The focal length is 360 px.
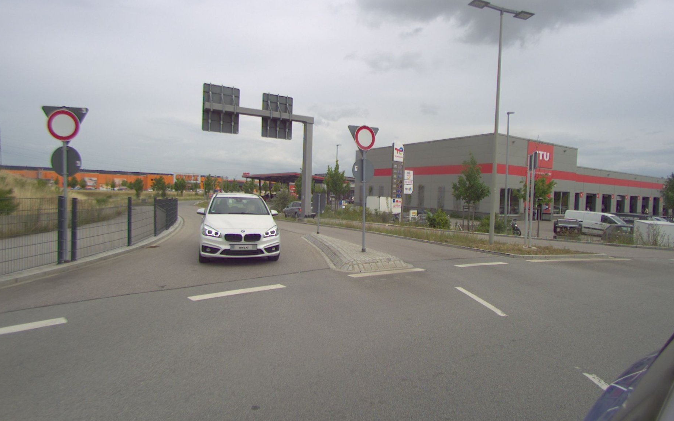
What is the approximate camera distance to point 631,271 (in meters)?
8.35

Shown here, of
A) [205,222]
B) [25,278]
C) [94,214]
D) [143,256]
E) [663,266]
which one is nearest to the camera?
[25,278]

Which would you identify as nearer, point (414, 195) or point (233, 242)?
point (233, 242)

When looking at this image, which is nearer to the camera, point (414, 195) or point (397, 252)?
point (397, 252)

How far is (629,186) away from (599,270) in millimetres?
64270

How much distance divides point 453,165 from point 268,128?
25.0 m

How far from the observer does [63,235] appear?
40.4ft

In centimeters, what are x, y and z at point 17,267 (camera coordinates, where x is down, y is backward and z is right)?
(102, -657, -586)

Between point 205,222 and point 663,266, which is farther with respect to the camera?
point 663,266

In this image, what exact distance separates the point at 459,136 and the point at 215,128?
1125 inches

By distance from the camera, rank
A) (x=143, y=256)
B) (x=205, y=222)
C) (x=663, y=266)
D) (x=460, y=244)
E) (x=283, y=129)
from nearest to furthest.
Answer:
1. (x=205, y=222)
2. (x=143, y=256)
3. (x=663, y=266)
4. (x=460, y=244)
5. (x=283, y=129)

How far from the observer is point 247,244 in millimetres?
7631

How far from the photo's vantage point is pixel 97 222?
18.9 metres

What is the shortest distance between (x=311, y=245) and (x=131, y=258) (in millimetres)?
4890

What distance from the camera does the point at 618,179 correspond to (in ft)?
183

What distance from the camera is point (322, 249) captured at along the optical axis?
34.1ft

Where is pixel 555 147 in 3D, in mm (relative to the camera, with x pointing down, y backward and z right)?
(-7306, -43743, 26087)

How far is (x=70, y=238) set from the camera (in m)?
11.4

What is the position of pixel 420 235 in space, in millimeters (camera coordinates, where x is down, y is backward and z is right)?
(975, -14915, 3403)

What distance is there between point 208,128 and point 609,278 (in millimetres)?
22393

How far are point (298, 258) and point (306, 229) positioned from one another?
375 inches

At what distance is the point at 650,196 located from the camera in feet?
210

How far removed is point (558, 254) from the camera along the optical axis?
10466 millimetres
